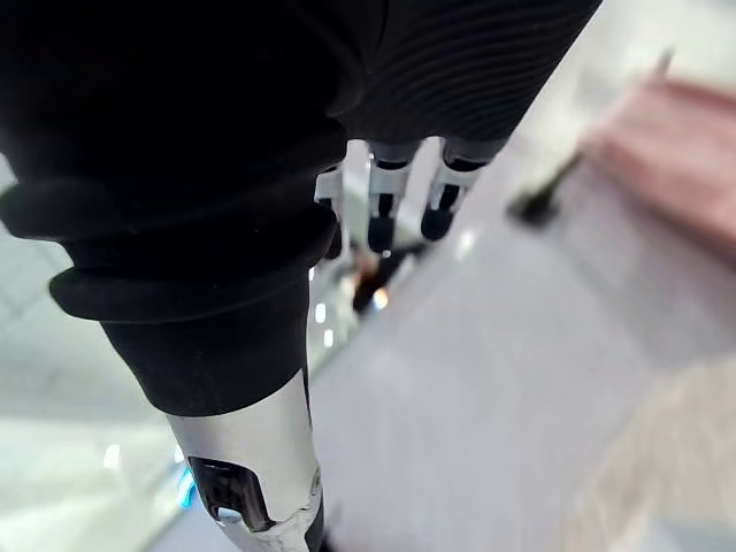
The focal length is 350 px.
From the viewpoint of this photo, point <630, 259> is 18.6 inches away.
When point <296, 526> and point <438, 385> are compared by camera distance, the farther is point <438, 385>.
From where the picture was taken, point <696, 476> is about 10.2 inches away.
